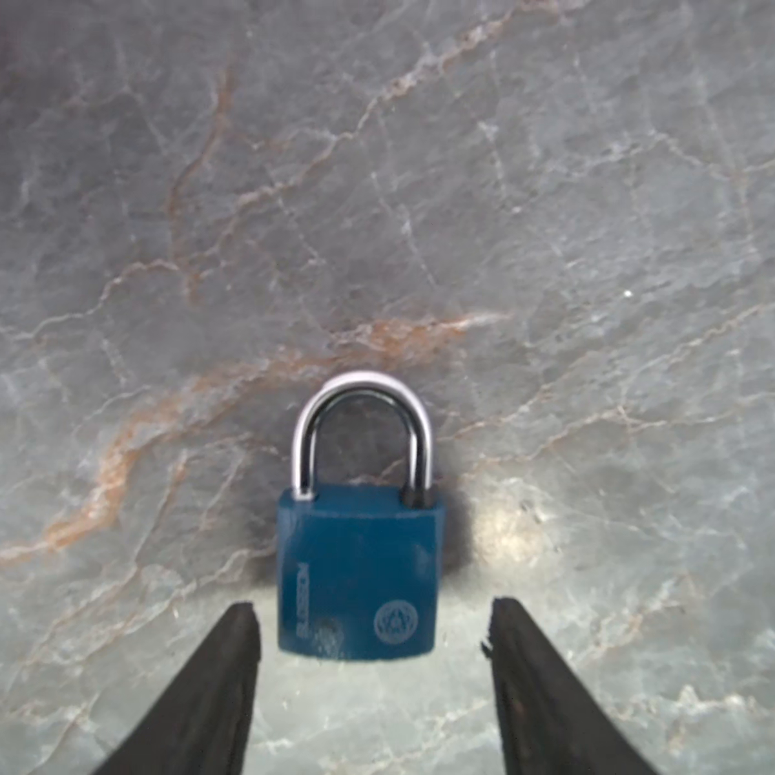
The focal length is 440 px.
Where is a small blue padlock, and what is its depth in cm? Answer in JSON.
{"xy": [360, 537], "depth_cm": 9.4}
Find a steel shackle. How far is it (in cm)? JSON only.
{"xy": [360, 383], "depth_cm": 9.7}
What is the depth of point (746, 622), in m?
0.115
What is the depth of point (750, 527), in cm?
11.0
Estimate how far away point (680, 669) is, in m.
0.118
